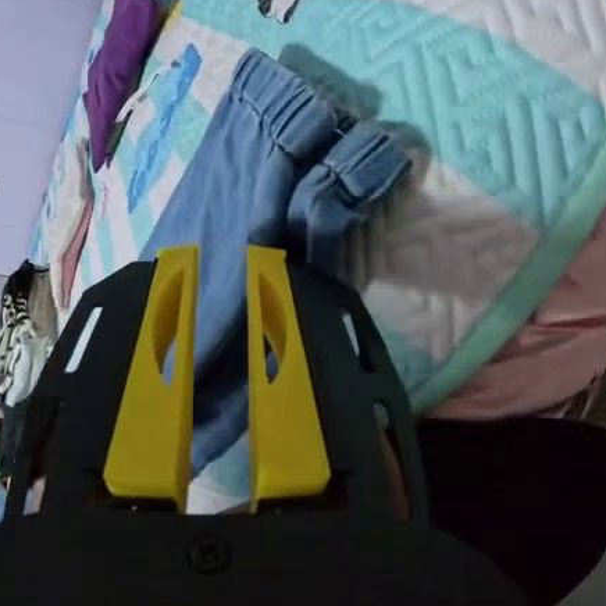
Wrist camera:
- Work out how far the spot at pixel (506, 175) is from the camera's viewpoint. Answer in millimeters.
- 183 mm
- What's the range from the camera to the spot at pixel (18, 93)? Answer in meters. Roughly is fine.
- 1.37 m
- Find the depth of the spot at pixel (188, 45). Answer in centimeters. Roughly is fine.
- 49 cm
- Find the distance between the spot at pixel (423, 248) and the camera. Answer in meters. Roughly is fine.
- 0.21 m
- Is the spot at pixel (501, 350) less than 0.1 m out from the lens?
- nope
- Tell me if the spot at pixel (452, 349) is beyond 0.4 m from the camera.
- nope
